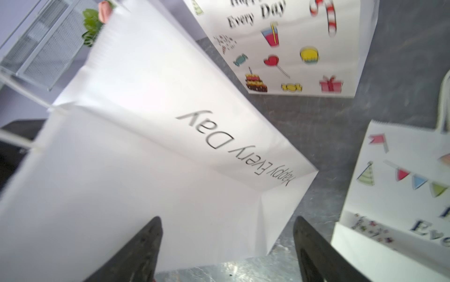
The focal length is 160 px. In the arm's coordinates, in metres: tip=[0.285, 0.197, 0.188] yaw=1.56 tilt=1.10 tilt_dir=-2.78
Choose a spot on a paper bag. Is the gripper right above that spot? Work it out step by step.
Paper bag: pixel (396, 209)
Spot straight below the gripper: (300, 231)
Error right in the picture ≈ 0.107 m
Error up in the picture ≈ 0.021 m
Picture right, in the arm's axes = (cos(yaw), sin(yaw)) = (cos(1.56), sin(1.56)) = (0.011, 1.000)
Picture up, in the arm's axes = (-sin(yaw), cos(yaw)) = (-1.000, 0.011)
Move = error right × picture right + error up × picture up = 0.107 × (0.011, 1.000) + 0.021 × (-1.000, 0.011) = (-0.020, 0.107) m
Goal = tip + move = (0.285, 0.197) + (-0.020, 0.107) = (0.265, 0.304) m
Distance to move = √((-0.020)² + 0.107²) = 0.109 m
Lined up (within 0.02 m)? 0.109 ≥ 0.02, so no
